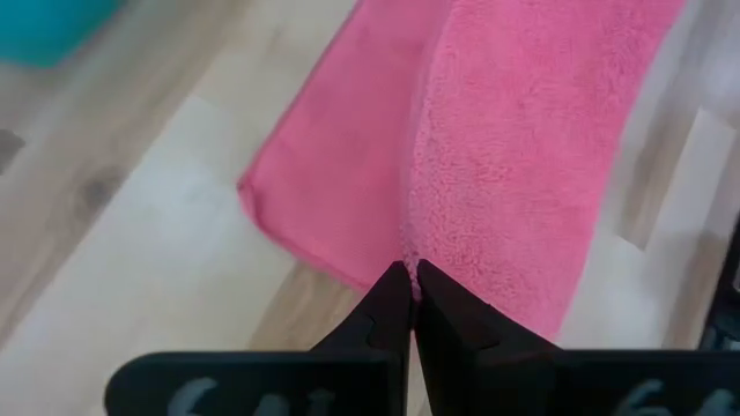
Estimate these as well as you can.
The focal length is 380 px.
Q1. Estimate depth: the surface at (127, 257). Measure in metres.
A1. Around 0.170 m.

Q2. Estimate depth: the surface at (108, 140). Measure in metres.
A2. Around 0.174 m.

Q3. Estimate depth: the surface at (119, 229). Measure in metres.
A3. Around 0.171 m.

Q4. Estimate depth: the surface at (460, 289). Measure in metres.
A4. Around 0.083 m.

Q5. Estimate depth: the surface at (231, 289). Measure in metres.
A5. Around 0.177 m.

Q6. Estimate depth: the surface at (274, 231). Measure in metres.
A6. Around 0.184 m.

